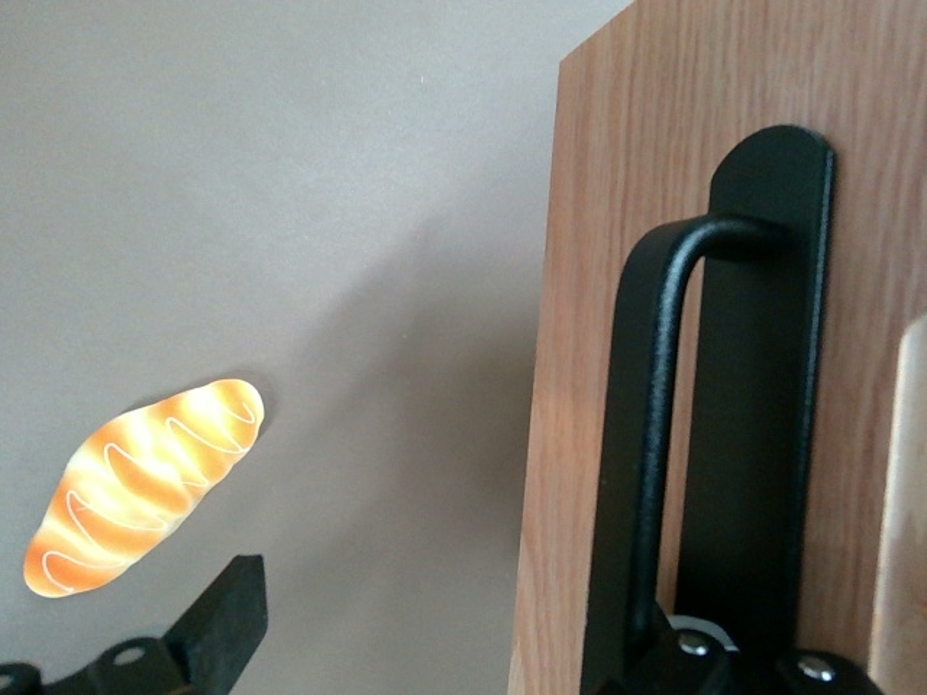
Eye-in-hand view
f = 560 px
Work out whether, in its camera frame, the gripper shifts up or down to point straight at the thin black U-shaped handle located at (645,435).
Up.
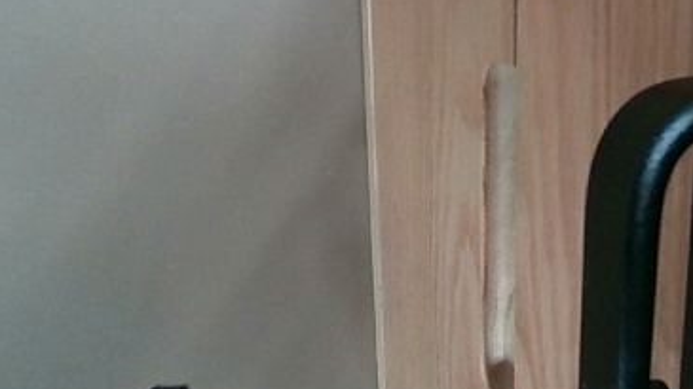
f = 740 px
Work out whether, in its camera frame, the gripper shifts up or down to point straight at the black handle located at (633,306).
Up.
